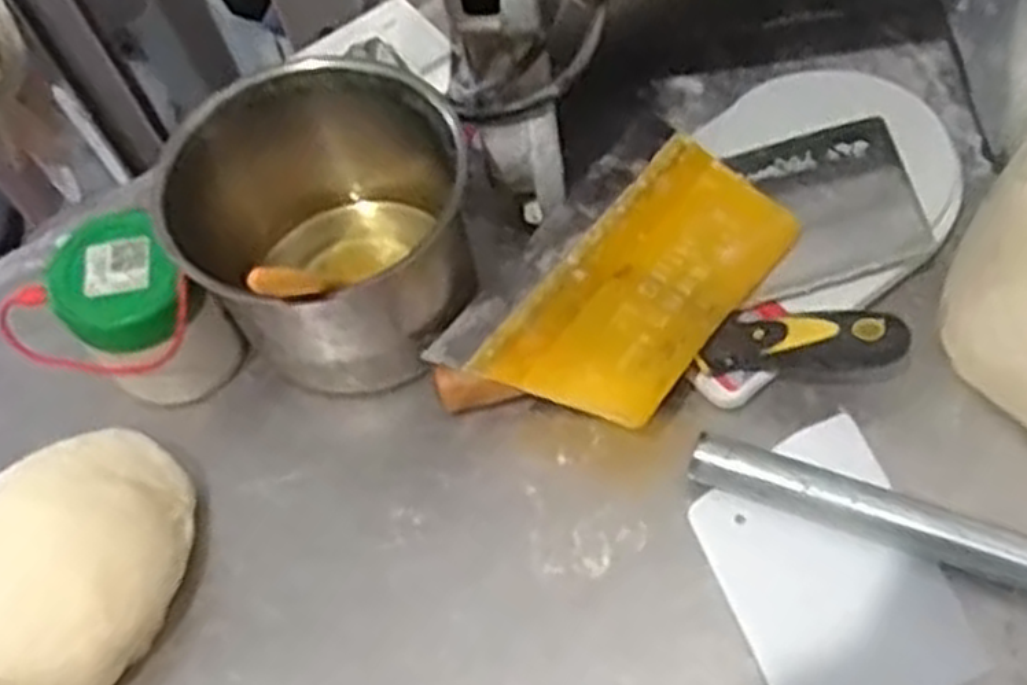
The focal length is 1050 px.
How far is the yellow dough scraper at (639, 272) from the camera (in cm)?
57.3
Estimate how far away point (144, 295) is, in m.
0.54
